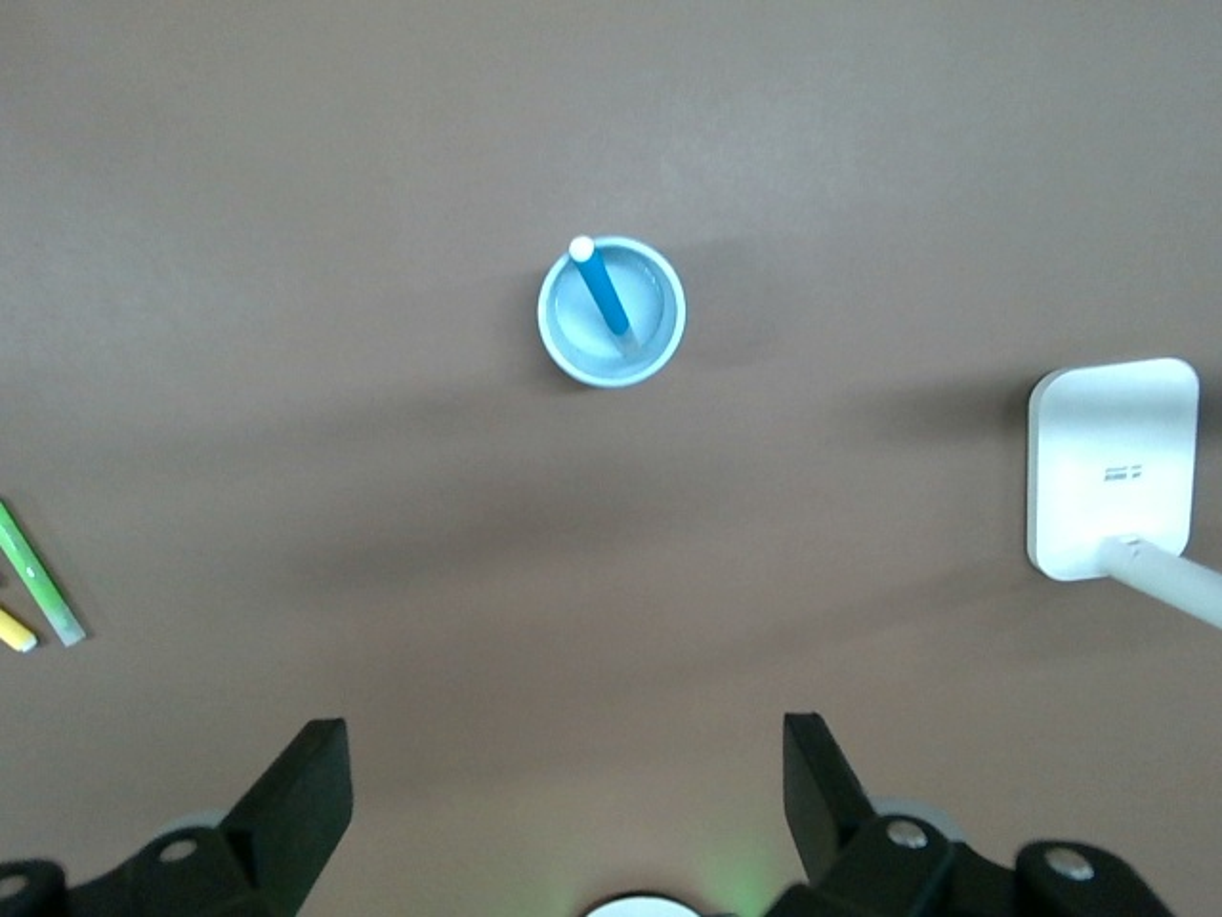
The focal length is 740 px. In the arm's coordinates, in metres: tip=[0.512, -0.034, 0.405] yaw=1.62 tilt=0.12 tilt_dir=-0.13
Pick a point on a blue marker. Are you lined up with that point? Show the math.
Blue marker: at (587, 258)
Spot straight below the gripper: (607, 414)
Offset right in the image ≈ -0.009 m
Offset up in the image ≈ 0.111 m
Image right, in the arm's axes = (cos(yaw), sin(yaw)) = (cos(1.62), sin(1.62)) = (-0.049, 0.999)
Image up, in the arm's axes = (-sin(yaw), cos(yaw)) = (-0.999, -0.049)
Move = offset right · image right + offset up · image up = -0.009 · (-0.049, 0.999) + 0.111 · (-0.999, -0.049) = (-0.110, -0.014) m
Target = tip + move = (0.512, -0.034) + (-0.110, -0.014) = (0.402, -0.048) m
Length of the move = √((-0.110)² + (-0.014)²) = 0.111 m
Lined up (within 0.02 m)? 0.111 ≥ 0.02, so no
